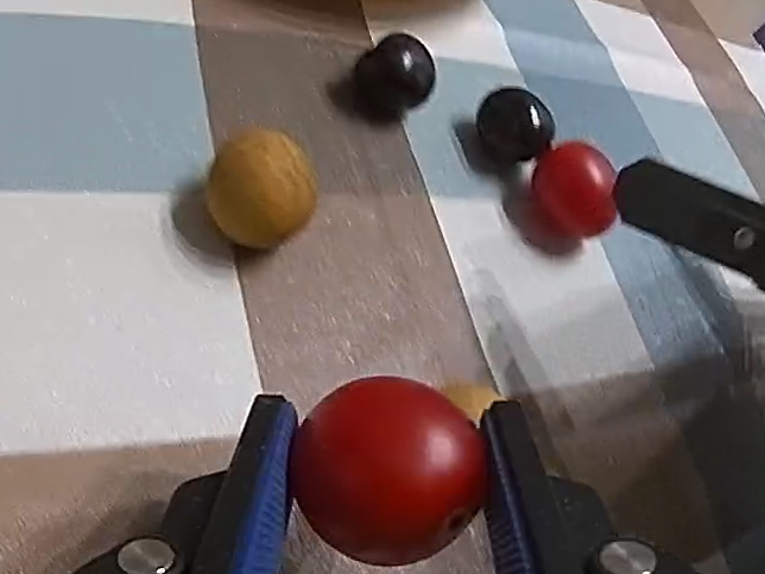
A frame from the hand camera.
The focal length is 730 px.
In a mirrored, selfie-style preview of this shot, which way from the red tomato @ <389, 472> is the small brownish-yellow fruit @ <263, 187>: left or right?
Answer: right
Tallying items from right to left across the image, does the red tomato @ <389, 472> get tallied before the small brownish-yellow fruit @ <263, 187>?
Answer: yes
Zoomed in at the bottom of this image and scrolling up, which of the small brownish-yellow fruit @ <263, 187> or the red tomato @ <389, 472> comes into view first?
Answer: the red tomato
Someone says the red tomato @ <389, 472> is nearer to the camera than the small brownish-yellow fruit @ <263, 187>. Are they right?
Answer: yes
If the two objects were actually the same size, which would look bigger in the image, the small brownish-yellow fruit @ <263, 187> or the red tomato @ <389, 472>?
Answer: the red tomato
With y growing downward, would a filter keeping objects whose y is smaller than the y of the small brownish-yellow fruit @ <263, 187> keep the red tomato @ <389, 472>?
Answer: no
